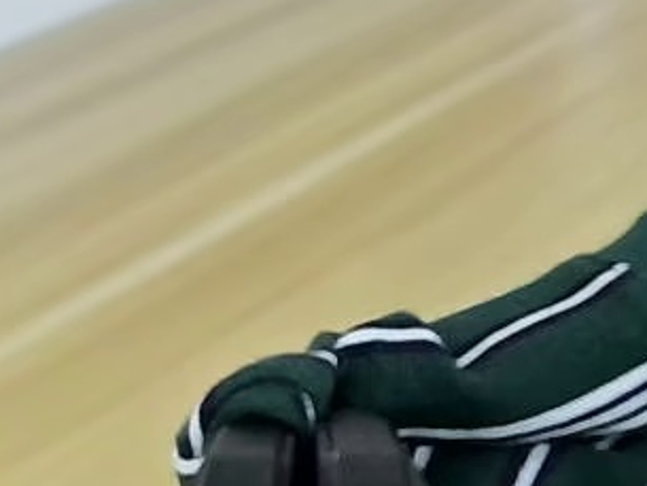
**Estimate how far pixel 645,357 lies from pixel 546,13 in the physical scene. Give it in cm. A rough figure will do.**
27 cm

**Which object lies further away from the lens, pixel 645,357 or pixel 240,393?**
Pixel 645,357

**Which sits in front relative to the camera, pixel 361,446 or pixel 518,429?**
Pixel 361,446

